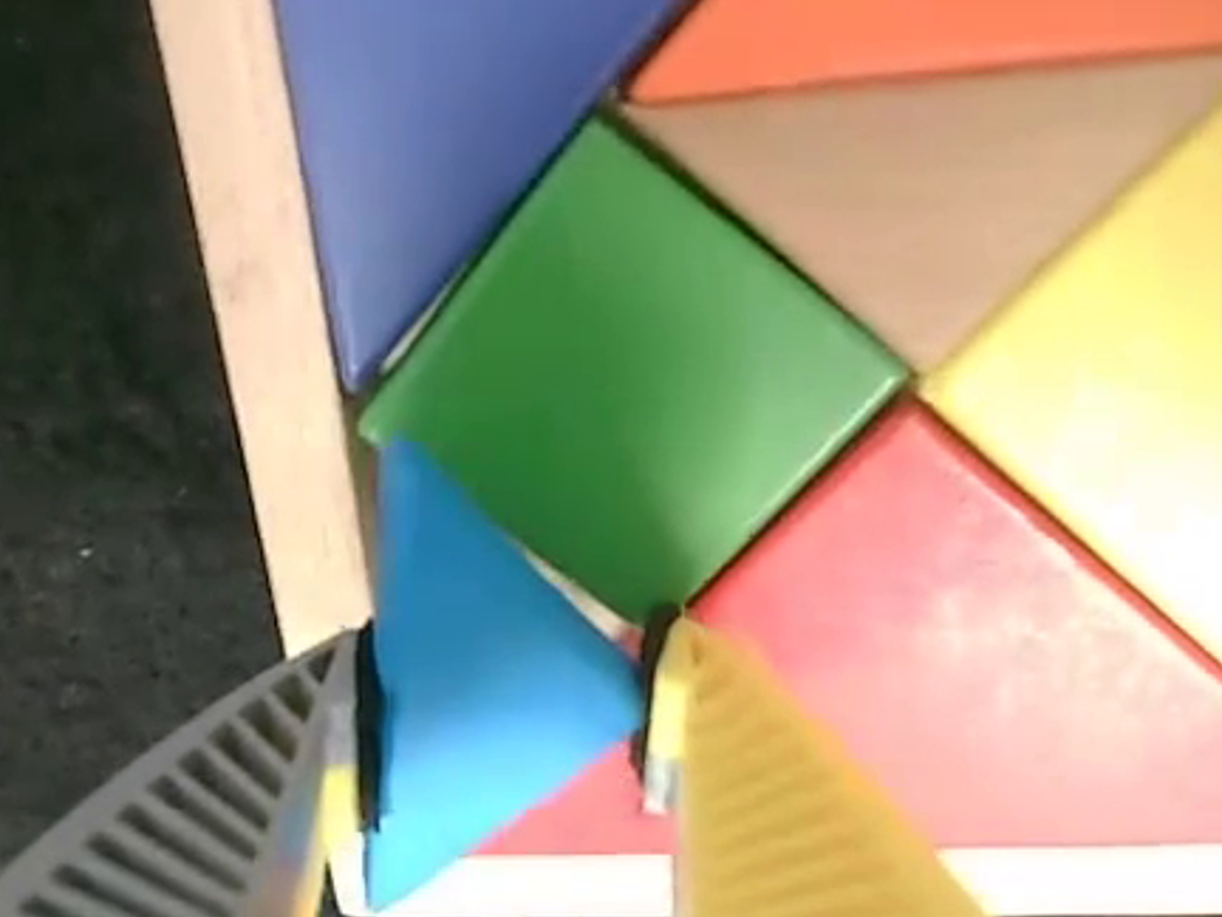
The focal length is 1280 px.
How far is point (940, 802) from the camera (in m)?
0.13
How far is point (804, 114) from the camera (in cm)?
10.4
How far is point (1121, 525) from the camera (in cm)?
11.5
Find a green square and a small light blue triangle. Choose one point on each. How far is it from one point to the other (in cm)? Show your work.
Green square: pixel (637, 363), depth ≈ 11.4 cm
Small light blue triangle: pixel (468, 708), depth ≈ 11.5 cm
Offset in the image plane ≈ 3.4 cm
Depth offset = 11.5 - 11.4 = 0.1 cm
Distance = √(offset in the image plane² + depth offset²) = √(3.4² + 0.1²) = 3.4 cm
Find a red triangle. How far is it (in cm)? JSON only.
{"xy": [934, 638], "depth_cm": 12.3}
